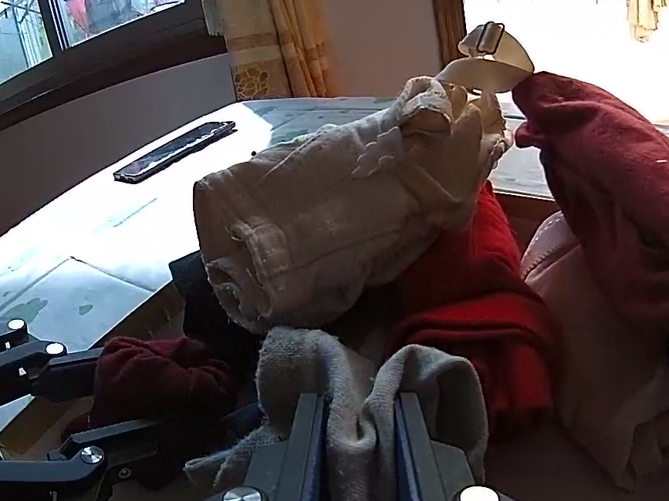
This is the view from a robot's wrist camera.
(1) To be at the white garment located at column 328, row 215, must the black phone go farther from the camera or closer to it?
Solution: closer
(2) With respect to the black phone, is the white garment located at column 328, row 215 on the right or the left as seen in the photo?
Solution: right
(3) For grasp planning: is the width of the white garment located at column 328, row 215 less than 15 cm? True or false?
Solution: true
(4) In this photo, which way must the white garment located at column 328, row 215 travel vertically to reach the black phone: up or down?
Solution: up
